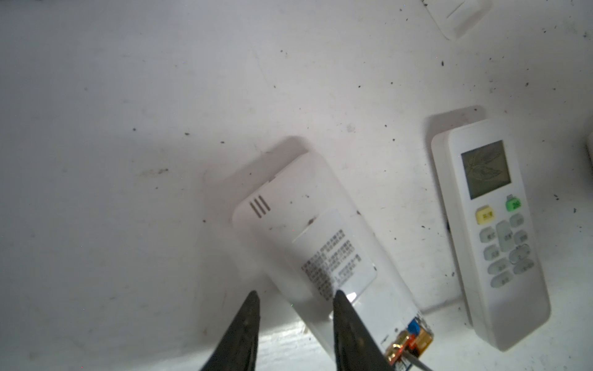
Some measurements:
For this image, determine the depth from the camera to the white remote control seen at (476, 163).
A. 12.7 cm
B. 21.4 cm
A. 12.7 cm
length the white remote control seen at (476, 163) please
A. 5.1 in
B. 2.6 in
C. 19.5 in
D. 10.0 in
A. 5.1 in
